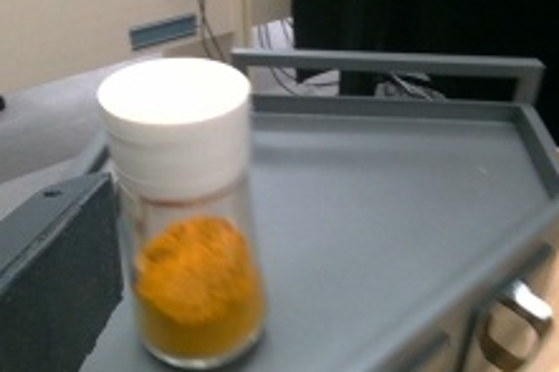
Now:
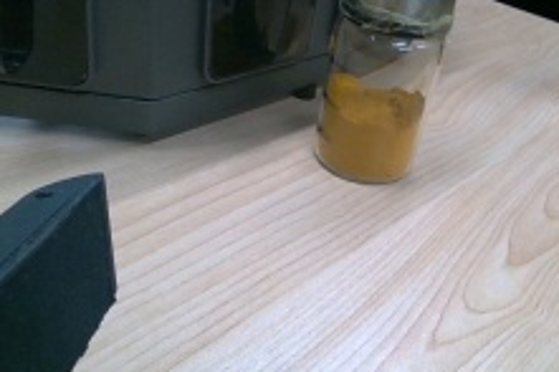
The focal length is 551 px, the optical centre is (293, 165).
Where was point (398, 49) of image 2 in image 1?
out of view
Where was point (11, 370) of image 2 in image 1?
on the gripper
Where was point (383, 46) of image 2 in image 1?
out of view
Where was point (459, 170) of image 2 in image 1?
out of view
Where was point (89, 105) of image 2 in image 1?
out of view
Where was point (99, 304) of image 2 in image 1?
on the gripper
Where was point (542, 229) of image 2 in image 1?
out of view
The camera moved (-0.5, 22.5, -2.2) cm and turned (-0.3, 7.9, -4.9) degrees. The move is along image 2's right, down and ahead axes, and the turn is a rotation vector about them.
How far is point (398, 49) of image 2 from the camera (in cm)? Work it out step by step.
Same point in image 1: out of view, so can't triangulate
Depth ≈ 29.7 cm
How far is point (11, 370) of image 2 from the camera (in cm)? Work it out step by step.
Same point in image 1: it moves with the camera, so can't triangulate
Depth ≈ 6.6 cm
